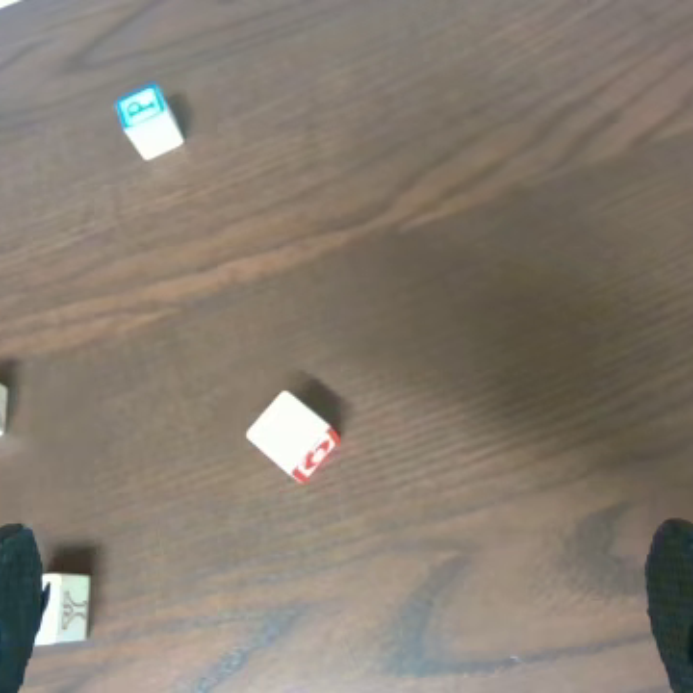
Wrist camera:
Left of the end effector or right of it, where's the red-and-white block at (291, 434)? Left
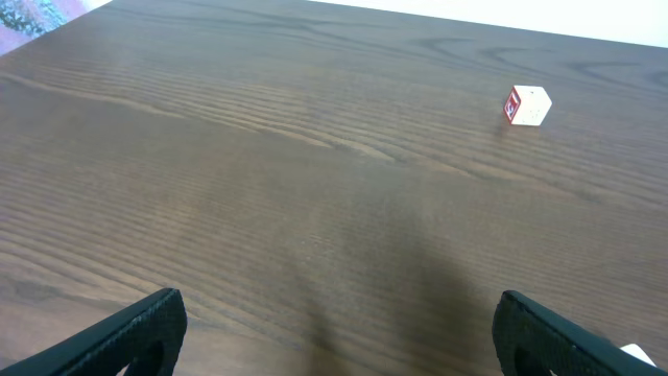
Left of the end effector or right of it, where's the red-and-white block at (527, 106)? Right
